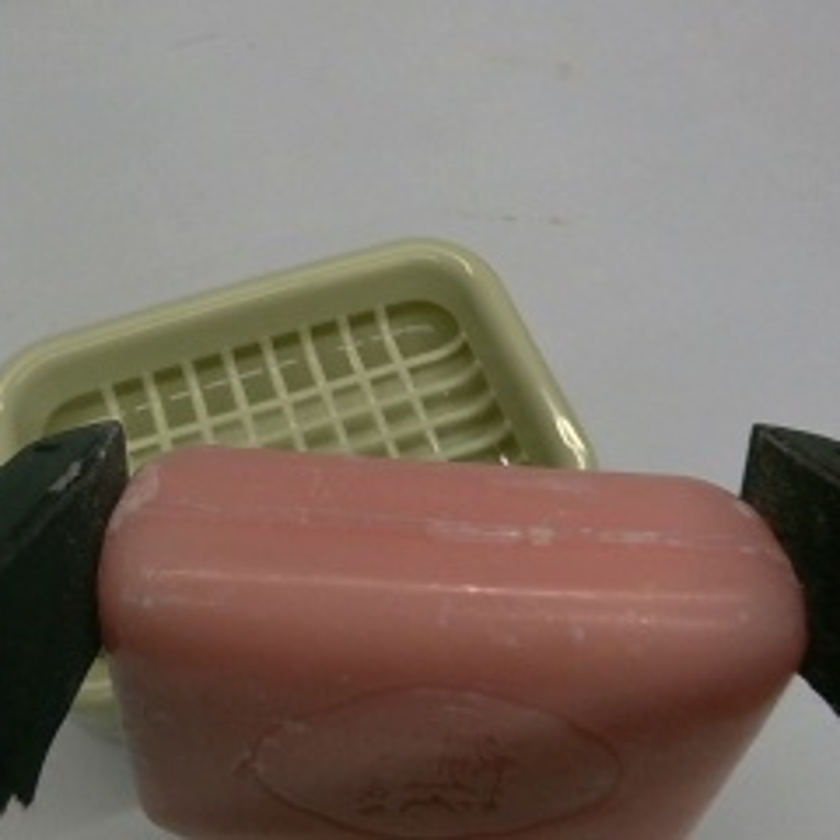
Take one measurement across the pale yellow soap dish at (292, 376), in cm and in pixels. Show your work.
True size ~ 11.8 cm
Edge pixels: (7, 360), (539, 354)
Size in pixels = sqrt((539 - 7)**2 + (360 - 354)**2) = 532 px
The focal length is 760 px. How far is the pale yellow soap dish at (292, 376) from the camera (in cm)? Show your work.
Depth = focal length * true size / size in pixels = 760 * 11.8 / 532 = 16.9 cm
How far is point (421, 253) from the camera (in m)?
0.182
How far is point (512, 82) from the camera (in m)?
0.259
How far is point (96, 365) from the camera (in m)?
0.175
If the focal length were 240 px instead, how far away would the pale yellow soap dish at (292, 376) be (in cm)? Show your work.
Depth = focal length * true size / size in pixels = 240 * 11.8 / 532 = 5.3 cm
